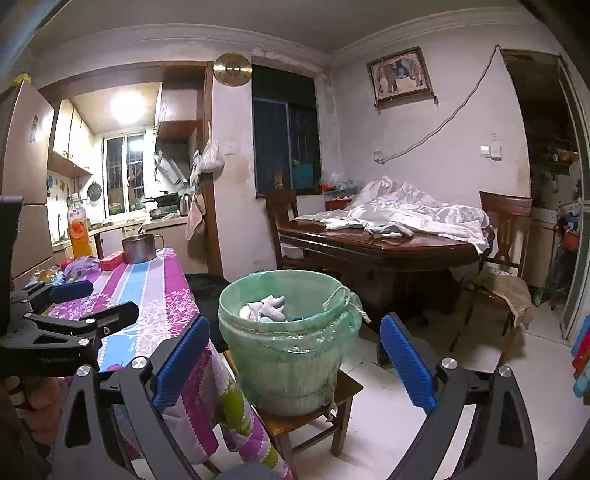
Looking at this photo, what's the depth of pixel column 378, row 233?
It's about 741 mm away.
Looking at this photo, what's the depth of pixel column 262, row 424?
It's about 388 mm away.
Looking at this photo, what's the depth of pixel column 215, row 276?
It's about 1696 mm away.
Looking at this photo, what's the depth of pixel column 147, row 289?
It's about 446 mm away.
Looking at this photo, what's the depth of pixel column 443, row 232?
It's about 710 mm away.
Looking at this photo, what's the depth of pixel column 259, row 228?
It's about 1835 mm away.
